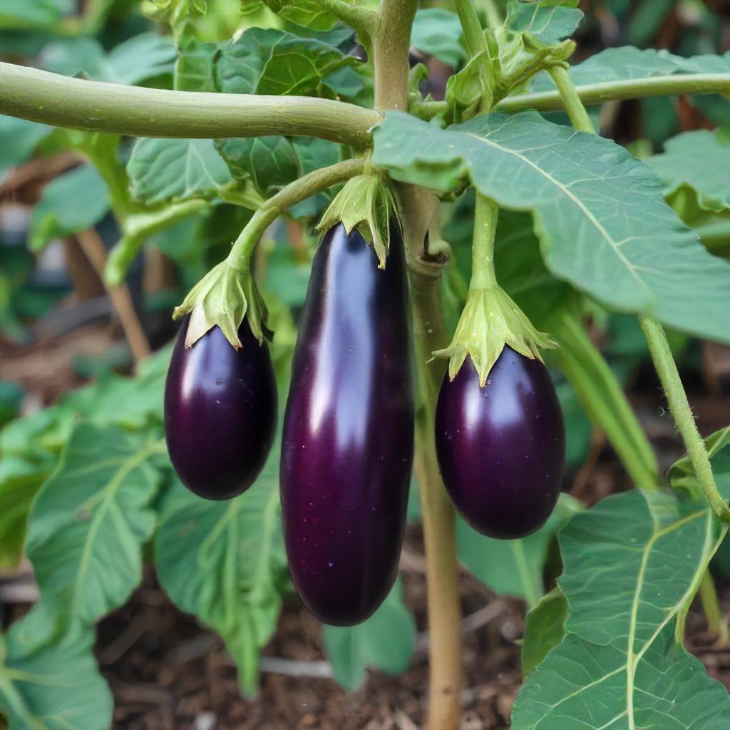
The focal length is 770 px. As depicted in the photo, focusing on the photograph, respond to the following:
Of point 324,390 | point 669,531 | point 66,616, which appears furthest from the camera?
point 66,616

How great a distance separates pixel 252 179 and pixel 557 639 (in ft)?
1.28

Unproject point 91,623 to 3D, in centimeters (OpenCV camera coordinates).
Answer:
(-25, 24, 72)

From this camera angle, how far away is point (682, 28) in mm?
1341

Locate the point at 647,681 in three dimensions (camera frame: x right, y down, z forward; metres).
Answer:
(0.17, 0.19, 0.46)

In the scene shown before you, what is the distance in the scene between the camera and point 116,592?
716mm

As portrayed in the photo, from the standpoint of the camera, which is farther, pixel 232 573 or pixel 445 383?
pixel 232 573

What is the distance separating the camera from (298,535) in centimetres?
40

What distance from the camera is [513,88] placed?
0.43 m

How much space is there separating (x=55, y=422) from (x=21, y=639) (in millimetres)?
302

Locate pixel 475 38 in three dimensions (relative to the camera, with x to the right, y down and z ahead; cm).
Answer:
(6, -19, 44)

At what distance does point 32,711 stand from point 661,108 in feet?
4.05

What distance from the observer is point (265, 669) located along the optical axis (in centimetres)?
88

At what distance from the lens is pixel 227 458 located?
1.43 ft

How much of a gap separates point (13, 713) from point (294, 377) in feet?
1.84

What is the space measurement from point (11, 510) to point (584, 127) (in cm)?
71

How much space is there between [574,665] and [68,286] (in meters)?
1.64

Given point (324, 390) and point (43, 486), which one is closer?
point (324, 390)

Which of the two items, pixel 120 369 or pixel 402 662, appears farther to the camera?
pixel 120 369

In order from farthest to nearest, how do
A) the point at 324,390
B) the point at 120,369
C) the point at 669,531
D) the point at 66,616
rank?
the point at 120,369 > the point at 66,616 > the point at 669,531 > the point at 324,390

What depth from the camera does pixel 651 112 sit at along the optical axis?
128 cm

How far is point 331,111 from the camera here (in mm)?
391

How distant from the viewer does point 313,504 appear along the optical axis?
0.39 m
